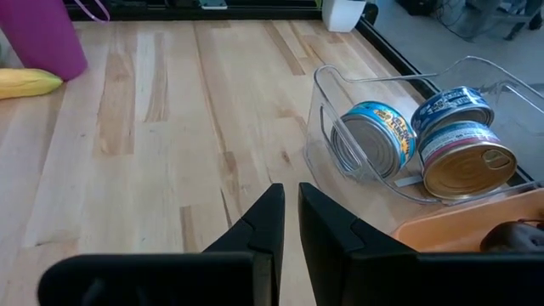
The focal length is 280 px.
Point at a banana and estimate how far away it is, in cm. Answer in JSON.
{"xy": [23, 82], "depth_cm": 33.2}
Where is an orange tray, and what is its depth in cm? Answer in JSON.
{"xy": [452, 232], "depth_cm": 25.9}
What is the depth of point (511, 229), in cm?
25.2
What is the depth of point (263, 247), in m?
0.060
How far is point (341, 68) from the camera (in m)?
0.492
